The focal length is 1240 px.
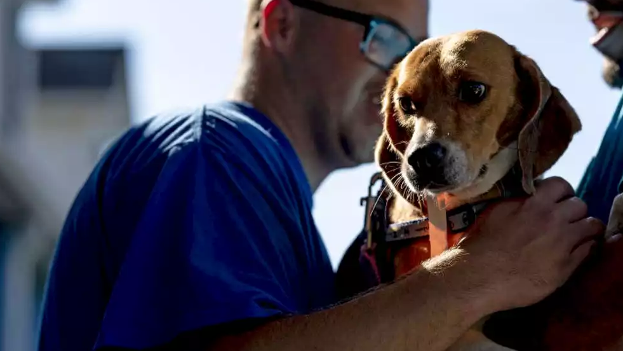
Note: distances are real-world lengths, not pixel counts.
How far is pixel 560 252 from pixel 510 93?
0.38 meters

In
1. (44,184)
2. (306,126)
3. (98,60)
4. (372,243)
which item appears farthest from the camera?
(98,60)

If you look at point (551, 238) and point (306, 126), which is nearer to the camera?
point (551, 238)

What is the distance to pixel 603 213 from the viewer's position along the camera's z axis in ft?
8.73

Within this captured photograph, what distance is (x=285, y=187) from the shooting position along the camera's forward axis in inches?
109

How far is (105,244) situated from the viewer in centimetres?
270

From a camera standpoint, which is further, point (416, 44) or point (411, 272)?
point (416, 44)

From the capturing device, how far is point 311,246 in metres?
2.78

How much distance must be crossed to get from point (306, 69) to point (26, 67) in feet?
32.5

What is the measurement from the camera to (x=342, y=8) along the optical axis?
11.3 feet

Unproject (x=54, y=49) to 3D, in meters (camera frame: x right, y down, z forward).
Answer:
(-3.64, -1.78, 17.67)

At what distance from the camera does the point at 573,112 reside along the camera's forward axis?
266 cm

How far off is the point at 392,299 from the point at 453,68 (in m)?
0.52

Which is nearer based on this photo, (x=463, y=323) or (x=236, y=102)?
(x=463, y=323)

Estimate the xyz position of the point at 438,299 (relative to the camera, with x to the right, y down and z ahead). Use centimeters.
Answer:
(25, 24, 242)

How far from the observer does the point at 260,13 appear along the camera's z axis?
3.48 meters

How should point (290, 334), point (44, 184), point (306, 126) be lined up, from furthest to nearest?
1. point (44, 184)
2. point (306, 126)
3. point (290, 334)

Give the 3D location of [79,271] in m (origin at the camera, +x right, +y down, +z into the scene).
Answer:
(-0.51, 0.21, 2.73)

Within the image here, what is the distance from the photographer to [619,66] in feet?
9.88

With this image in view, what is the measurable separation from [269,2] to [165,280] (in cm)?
120

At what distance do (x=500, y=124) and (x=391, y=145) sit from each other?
11.2 inches

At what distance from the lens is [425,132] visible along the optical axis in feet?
8.50

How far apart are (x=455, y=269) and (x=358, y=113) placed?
3.72 ft
